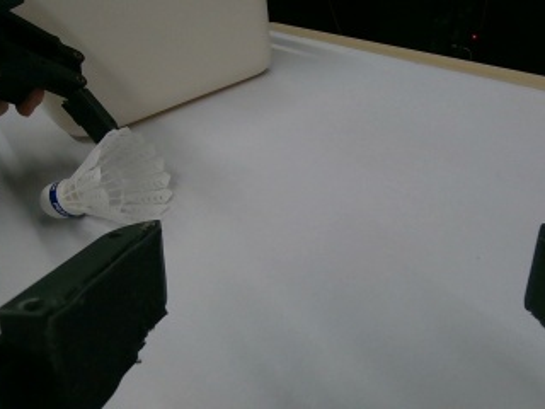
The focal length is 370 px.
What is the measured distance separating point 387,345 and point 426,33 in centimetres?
141.5

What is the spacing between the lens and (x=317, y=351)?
0.549 feet

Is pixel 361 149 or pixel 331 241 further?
pixel 361 149

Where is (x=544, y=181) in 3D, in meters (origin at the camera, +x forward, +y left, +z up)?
(0.230, -0.182, 0.015)

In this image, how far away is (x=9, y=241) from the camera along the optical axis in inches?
10.49

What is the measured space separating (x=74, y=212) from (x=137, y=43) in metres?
0.170

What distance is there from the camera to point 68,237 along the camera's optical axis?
25.8 cm

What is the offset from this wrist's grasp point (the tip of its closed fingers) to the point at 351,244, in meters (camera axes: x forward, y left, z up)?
(0.104, -0.027, -0.017)

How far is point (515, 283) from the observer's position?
17.6 cm

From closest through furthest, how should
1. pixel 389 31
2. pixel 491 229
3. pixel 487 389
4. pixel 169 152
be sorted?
pixel 487 389 < pixel 491 229 < pixel 169 152 < pixel 389 31

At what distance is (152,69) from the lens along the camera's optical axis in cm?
35.9

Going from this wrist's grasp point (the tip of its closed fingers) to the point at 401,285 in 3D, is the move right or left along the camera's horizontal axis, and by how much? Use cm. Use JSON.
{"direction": "right", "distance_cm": 4.7}

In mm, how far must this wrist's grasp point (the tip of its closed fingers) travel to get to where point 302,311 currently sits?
89

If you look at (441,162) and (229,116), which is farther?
(229,116)

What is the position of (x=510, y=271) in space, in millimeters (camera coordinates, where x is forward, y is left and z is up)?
(181, -124, -35)

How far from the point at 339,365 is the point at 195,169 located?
195 mm

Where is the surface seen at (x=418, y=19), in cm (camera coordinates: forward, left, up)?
(127.2, -52.1, 66.1)

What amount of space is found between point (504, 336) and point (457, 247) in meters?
0.056

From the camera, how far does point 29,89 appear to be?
0.874 feet

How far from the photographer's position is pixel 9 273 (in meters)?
0.240

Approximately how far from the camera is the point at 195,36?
14.45 inches

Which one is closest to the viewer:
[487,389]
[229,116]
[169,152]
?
[487,389]

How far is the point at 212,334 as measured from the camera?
18.3 cm

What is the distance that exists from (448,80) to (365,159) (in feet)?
0.560

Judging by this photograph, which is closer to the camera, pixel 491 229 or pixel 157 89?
pixel 491 229

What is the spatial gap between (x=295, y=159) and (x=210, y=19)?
180mm

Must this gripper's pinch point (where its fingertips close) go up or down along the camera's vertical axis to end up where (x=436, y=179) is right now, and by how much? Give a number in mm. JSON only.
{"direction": "up", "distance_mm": 24}
